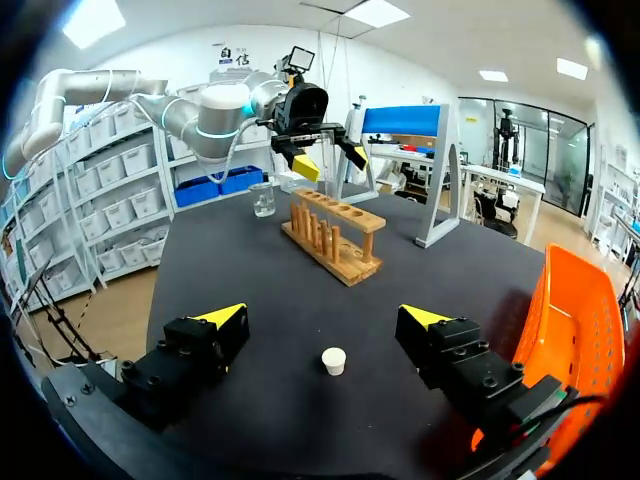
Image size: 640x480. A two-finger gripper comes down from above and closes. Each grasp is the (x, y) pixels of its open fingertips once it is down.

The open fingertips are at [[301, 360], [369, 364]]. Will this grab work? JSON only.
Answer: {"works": true}

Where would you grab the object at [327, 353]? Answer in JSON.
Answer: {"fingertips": [[311, 367], [356, 364]]}

